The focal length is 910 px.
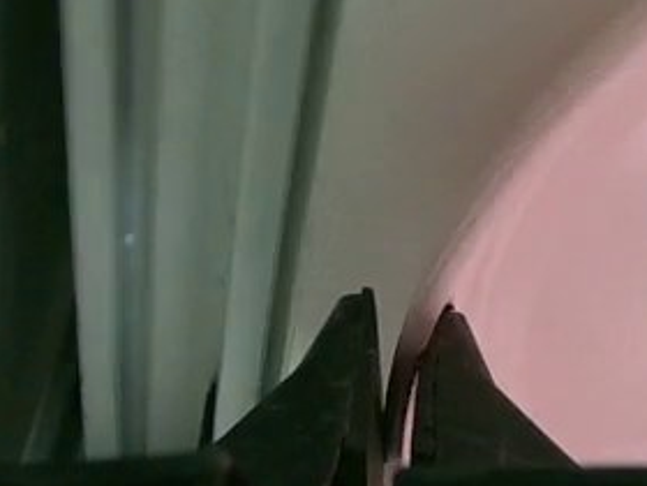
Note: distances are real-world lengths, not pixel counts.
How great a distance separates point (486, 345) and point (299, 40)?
0.203ft

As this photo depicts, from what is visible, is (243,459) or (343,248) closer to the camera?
(243,459)

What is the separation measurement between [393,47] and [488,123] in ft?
0.073

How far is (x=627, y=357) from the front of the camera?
17.1cm

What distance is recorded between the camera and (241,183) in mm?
176

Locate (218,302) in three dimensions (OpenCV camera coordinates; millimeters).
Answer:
(-23, 13, 212)

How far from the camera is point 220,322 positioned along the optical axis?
0.711 feet

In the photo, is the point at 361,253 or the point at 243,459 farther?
the point at 361,253

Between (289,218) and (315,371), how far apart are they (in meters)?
0.069

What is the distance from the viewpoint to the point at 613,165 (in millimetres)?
145

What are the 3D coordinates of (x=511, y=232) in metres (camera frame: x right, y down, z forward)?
(0.032, -0.002, 0.150)

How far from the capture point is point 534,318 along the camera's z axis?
0.161 m

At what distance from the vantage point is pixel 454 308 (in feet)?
0.463

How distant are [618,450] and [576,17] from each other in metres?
0.095

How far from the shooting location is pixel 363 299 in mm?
146

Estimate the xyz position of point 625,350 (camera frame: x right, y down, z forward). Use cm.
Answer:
(5.8, 2.1, 17.0)

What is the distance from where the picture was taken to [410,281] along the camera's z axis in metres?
0.180

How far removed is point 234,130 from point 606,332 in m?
0.079

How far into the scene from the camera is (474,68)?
0.147 metres

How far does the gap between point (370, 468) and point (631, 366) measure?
10.7cm
